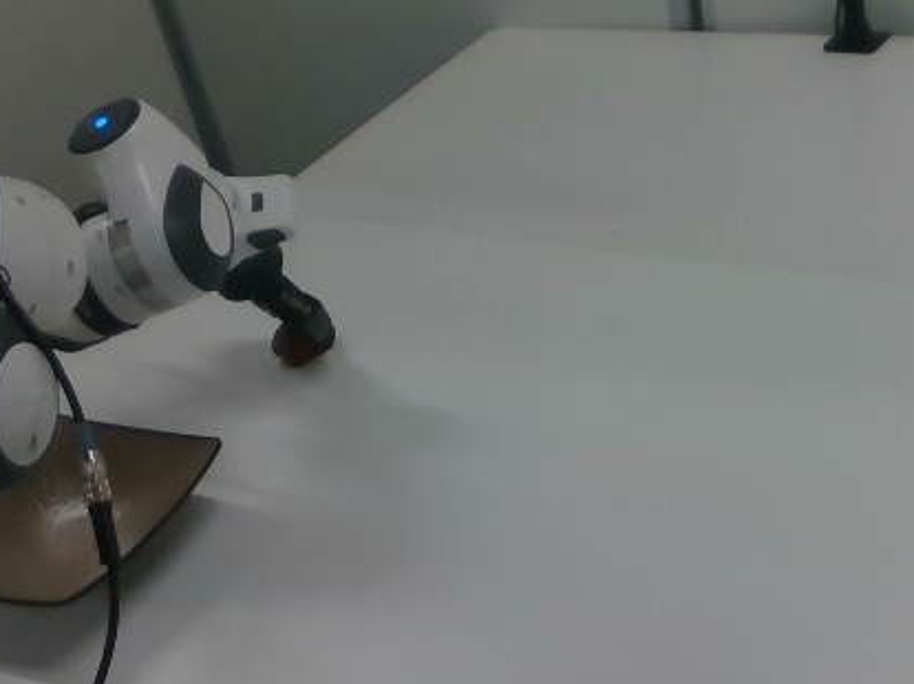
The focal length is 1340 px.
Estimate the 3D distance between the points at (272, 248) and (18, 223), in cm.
44.7
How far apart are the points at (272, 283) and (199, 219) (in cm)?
19.0
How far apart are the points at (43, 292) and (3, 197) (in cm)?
6.5
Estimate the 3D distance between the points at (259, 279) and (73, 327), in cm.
20.5
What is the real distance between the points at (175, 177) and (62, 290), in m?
0.258
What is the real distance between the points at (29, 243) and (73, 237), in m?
0.053
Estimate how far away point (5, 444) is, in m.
0.721
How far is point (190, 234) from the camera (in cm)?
109.6
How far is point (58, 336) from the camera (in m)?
1.112
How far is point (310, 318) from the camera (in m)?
1.305
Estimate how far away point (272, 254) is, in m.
1.281
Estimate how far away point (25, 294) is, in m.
0.847
